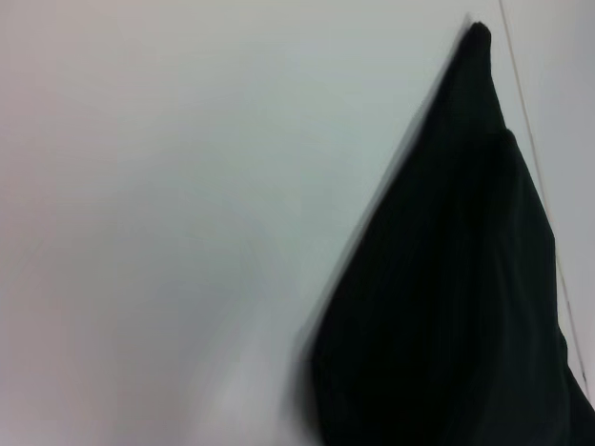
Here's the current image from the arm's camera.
(1) Along the viewing direction, how far away is the shirt located at (453, 308)?
Solution: 21.4 cm
(2) Measure how far the white table located at (168, 203) and the shirt located at (453, 308) are from each other.
Solution: 12.1 cm
(3) Next: the surface at (76, 198) or the surface at (269, 121), which is closer to the camera?
Solution: the surface at (76, 198)
(4) Need depth of the white table located at (168, 203) from the camera.
Solution: 13.9 cm
(5) Pick the nearer of the surface at (21, 324) and the surface at (188, 224).
Solution: the surface at (21, 324)
